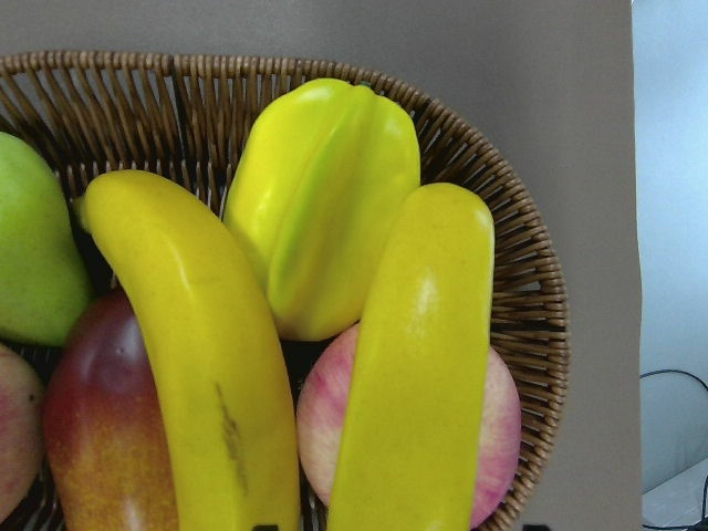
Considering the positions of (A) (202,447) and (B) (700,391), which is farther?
(B) (700,391)

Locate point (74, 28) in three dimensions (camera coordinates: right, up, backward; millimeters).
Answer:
(-135, 114, -246)

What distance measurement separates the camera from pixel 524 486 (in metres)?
0.204

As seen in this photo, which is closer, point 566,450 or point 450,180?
point 450,180

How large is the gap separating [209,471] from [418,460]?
0.066m

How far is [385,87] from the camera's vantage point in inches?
8.27

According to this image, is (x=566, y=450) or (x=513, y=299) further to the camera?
(x=566, y=450)

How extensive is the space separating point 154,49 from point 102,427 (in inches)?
6.94

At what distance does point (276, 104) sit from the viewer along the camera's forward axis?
0.193m

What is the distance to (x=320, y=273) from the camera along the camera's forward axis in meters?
0.186

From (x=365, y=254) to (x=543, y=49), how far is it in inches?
6.24

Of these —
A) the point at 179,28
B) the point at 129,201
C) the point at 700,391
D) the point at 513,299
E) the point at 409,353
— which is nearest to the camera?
the point at 409,353

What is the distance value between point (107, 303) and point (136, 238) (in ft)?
0.133

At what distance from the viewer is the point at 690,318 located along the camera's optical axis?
1125 millimetres

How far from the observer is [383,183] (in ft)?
0.605

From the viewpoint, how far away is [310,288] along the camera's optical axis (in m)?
0.187

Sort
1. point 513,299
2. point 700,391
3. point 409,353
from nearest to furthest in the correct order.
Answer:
point 409,353
point 513,299
point 700,391

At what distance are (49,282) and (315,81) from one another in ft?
0.417

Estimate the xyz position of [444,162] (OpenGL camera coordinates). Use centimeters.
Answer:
(3.9, 4.5, -22.4)

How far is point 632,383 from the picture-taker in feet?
0.848

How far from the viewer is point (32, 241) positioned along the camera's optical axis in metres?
0.184

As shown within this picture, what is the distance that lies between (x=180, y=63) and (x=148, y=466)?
15.3cm

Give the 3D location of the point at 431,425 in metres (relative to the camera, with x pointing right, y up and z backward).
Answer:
(0.023, -0.047, -0.148)
